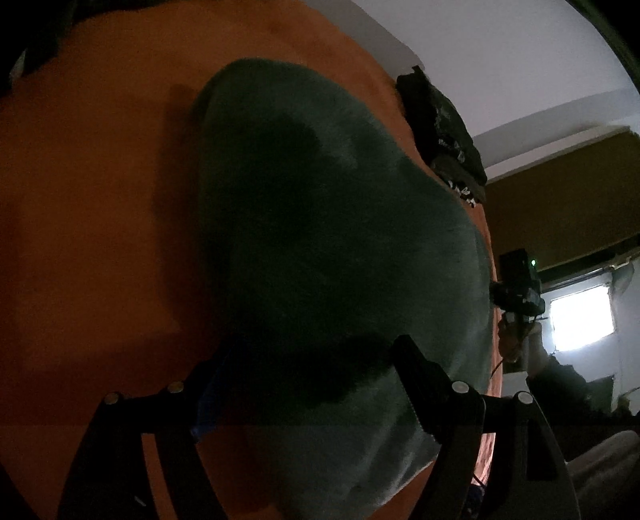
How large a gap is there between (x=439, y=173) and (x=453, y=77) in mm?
568

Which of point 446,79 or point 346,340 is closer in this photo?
point 346,340

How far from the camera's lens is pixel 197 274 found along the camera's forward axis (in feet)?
0.410

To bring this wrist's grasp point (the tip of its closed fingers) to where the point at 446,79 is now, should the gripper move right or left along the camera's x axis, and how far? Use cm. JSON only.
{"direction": "right", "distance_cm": 47.7}

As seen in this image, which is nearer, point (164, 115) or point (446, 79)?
point (164, 115)

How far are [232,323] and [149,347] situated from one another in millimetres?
48

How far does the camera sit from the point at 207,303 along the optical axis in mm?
125

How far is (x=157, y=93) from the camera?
11.7cm

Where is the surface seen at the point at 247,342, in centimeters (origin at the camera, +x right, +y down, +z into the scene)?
(-3.5, 3.6, 11.3)

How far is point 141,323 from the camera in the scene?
98mm

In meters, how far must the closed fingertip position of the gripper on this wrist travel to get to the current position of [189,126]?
0.161

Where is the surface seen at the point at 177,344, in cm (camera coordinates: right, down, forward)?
(-7.4, 4.0, 10.9)

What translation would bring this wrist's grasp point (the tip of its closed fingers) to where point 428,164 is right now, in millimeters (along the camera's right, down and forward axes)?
(233, -256, 327)

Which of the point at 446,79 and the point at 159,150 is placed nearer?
the point at 159,150

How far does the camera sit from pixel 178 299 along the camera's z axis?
0.377ft

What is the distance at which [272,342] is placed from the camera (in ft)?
0.371

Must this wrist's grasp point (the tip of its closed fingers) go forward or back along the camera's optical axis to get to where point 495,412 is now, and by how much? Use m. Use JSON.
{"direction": "back", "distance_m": 0.071}

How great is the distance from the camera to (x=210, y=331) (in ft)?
0.404

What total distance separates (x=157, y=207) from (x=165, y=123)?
6.6 cm

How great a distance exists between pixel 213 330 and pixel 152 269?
48mm

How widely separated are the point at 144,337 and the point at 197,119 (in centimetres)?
14.8

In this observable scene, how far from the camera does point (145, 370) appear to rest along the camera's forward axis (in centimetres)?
9.4

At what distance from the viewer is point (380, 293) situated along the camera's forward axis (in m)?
0.136

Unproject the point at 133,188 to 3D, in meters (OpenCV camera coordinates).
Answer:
(-0.105, -0.045, 0.104)

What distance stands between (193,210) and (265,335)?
3.29 inches
